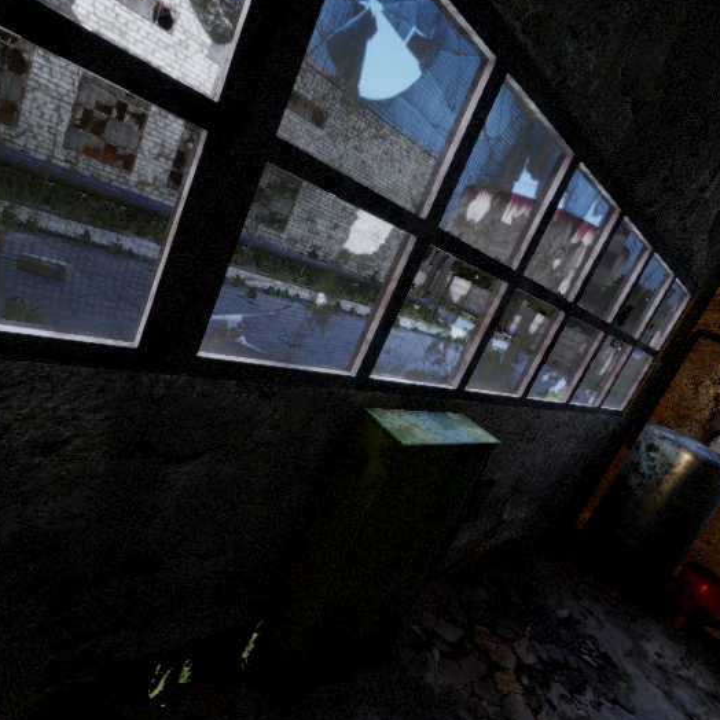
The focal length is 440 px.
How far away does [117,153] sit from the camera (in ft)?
78.3

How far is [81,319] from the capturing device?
29.4ft

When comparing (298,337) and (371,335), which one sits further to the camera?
(298,337)

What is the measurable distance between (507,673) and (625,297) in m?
4.61

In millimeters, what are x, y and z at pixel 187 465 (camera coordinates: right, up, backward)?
(-997, -602, -2648)

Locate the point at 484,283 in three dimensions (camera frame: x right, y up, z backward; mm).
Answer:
(15816, 9799, -54310)

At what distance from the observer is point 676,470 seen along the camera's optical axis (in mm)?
6766

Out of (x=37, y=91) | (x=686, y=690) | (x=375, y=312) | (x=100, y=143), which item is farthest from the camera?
(x=100, y=143)

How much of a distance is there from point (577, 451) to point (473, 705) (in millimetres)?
4063

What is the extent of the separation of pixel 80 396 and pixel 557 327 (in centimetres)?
439

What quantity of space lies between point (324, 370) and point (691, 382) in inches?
316

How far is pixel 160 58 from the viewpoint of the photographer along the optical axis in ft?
67.0

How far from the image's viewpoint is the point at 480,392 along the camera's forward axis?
437 centimetres

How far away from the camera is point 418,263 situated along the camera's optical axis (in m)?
3.03

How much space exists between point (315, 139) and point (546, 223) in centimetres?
2621

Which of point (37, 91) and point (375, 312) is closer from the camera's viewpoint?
point (375, 312)

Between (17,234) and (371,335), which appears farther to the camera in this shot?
(17,234)

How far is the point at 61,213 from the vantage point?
15522 millimetres

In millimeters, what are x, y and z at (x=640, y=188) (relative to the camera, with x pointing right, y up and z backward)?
(2911, 1779, -4332)

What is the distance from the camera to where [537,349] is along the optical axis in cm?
487

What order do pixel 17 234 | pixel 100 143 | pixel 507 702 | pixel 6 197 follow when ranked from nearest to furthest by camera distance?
pixel 507 702 < pixel 17 234 < pixel 6 197 < pixel 100 143

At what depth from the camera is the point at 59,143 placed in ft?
65.4

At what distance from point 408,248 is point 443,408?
1665 mm
